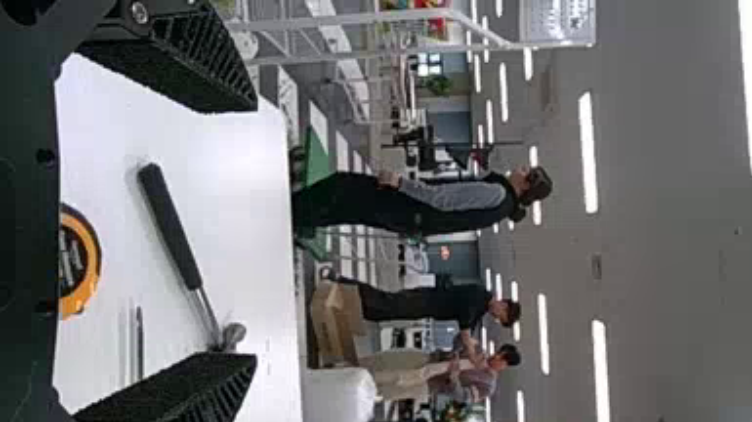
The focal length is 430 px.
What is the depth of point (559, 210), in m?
5.771
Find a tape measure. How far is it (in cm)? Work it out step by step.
Location: (79, 254)
Edges: (80, 211), (80, 313)
Size in pixels = 313 - 211 = 102 px
Physical size ≈ 6.5 cm
Depth = focal length * physical size / size in pixels = 430 * 6.5 / 102 = 27.4 cm
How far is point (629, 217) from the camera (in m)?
3.721
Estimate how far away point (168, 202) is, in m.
0.405
